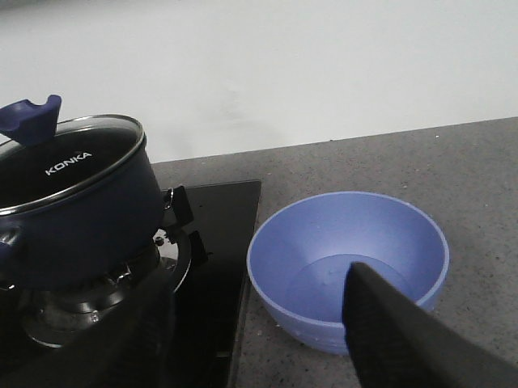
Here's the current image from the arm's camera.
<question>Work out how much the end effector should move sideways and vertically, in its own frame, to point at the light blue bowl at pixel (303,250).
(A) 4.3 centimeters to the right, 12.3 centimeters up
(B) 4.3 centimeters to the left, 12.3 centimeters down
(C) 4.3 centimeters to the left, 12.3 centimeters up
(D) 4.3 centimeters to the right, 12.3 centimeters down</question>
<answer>D</answer>
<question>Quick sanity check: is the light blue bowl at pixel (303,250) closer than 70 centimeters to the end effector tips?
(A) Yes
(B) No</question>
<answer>A</answer>
